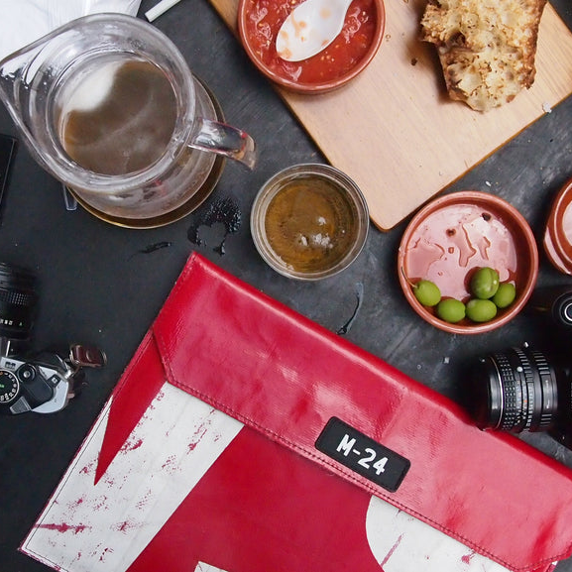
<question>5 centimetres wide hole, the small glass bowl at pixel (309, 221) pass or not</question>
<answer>No</answer>
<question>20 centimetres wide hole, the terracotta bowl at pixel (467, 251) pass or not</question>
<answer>Yes</answer>
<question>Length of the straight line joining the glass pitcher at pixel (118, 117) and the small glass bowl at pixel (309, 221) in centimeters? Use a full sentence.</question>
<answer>The Euclidean distance from the glass pitcher at pixel (118, 117) to the small glass bowl at pixel (309, 221) measures 16.0 centimetres.</answer>
